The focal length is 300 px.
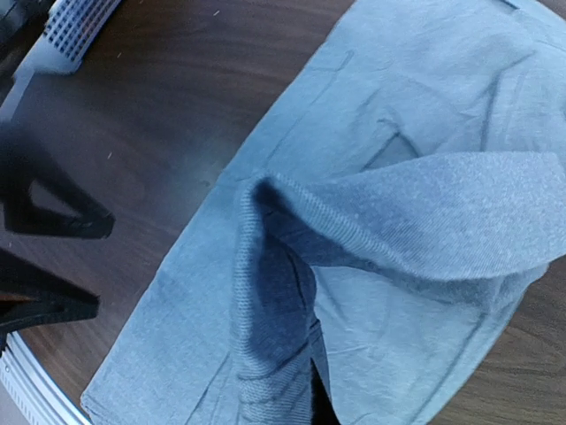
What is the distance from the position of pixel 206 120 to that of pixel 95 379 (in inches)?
11.23

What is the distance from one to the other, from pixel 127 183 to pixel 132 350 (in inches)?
6.24

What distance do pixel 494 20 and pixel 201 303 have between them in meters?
0.371

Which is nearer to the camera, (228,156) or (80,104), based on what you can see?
(228,156)

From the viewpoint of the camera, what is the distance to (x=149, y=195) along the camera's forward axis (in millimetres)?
256

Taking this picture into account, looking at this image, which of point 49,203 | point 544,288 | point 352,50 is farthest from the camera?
point 49,203

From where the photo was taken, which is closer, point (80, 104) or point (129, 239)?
point (129, 239)

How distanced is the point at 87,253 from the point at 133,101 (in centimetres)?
17.2

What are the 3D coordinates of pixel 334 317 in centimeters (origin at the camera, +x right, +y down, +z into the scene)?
(3.2, 7.3, 19.5)

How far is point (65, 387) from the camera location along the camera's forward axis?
9.59 inches

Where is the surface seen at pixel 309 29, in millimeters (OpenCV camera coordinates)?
(21, -174, 253)

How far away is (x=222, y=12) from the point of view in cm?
28.6

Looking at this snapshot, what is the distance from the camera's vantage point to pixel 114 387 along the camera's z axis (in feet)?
0.737

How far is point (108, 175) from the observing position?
275mm

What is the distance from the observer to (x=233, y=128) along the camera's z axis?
0.248 meters

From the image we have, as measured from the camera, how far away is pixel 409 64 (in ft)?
0.723

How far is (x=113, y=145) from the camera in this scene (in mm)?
281
